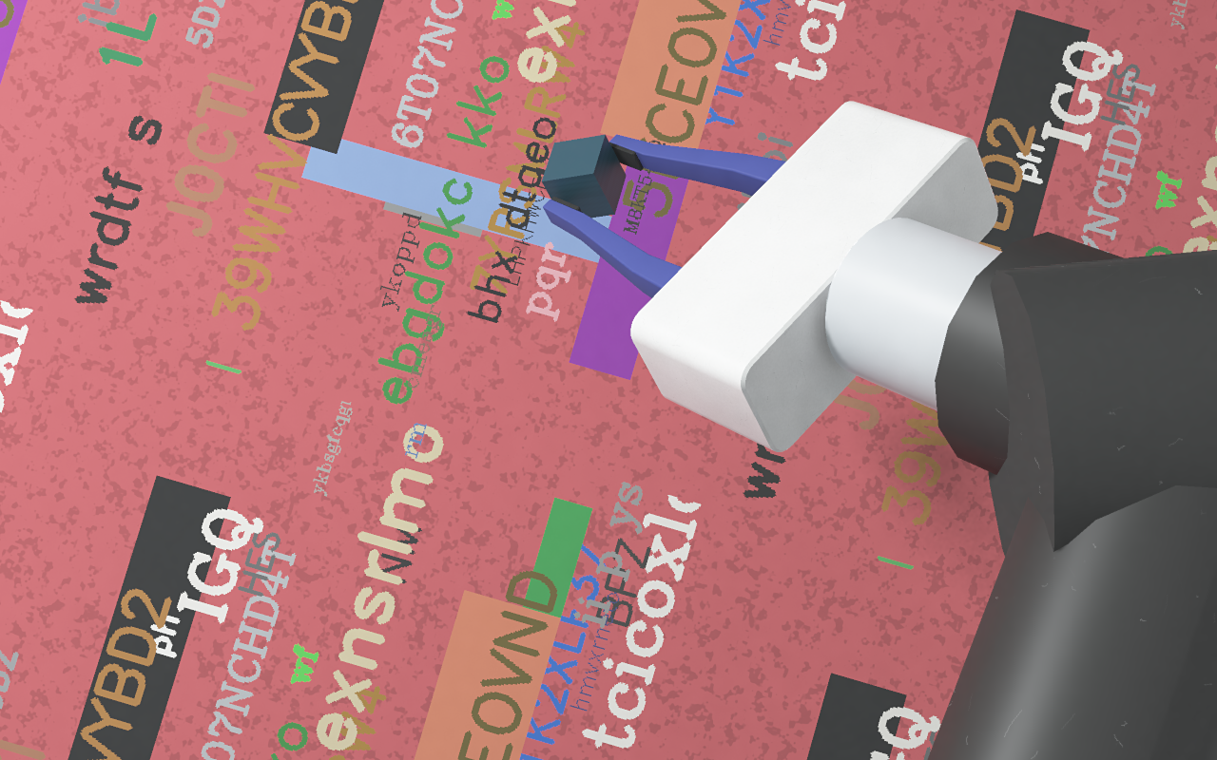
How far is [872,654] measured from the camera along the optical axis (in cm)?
98.2

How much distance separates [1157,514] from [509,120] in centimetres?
48.4

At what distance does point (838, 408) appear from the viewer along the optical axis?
99.3 centimetres

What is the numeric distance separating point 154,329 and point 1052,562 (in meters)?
0.523

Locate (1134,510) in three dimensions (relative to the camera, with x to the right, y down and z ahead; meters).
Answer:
(0.146, 0.036, 0.597)

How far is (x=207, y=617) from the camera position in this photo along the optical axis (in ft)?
3.228

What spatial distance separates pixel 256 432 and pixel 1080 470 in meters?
0.494

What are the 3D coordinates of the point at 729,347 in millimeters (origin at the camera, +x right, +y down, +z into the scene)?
(40, -11, 714)

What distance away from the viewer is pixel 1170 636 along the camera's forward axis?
582 millimetres

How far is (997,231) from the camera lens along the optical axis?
1.001m

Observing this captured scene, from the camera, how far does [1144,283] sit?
61.8 cm

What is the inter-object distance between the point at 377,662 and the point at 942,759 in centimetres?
43.5

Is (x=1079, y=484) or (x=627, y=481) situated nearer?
(x=1079, y=484)

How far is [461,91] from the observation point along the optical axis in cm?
100.8

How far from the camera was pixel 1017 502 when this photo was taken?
649mm

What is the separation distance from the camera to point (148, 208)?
39.46 inches

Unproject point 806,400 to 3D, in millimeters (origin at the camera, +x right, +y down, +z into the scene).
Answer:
(67, 7, 729)

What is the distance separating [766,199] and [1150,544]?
8.67 inches

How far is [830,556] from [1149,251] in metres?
0.206

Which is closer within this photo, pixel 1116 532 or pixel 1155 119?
pixel 1116 532
